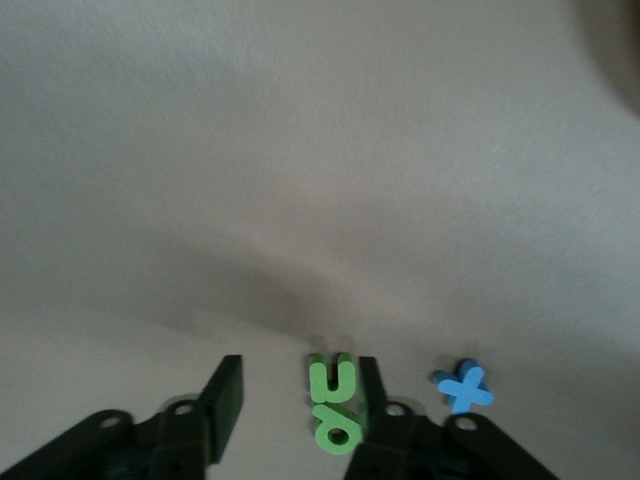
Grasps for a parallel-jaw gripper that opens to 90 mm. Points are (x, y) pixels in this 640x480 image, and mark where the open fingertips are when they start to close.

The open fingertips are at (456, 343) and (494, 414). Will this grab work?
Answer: Yes

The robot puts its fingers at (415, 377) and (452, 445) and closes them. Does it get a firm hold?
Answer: No

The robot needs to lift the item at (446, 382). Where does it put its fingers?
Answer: [[434, 411], [493, 351]]

